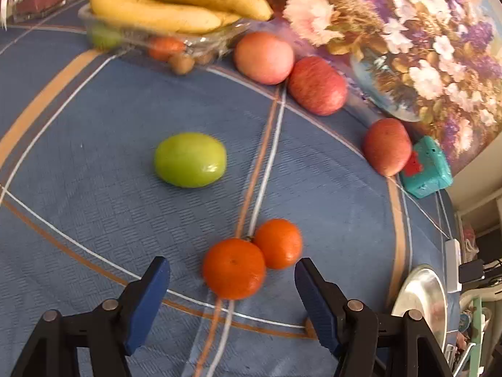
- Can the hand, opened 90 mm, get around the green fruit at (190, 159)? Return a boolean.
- True
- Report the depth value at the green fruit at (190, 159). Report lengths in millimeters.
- About 144 mm.
